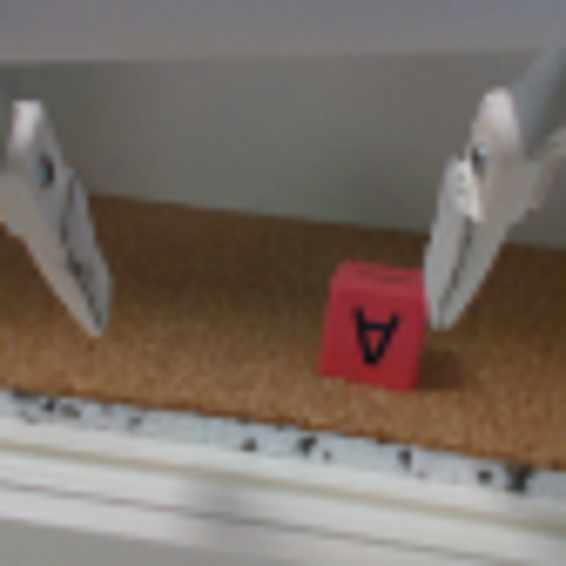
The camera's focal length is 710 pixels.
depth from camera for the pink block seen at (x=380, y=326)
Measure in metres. Roughly 0.248 m.
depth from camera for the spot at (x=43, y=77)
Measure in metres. Roughly 0.526 m.
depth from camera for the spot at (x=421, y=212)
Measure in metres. Roughly 0.532 m.
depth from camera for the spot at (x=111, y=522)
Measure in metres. Roughly 0.194 m.
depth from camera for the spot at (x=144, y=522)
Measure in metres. Roughly 0.195 m.
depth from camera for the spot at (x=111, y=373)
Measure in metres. Roughly 0.245 m.
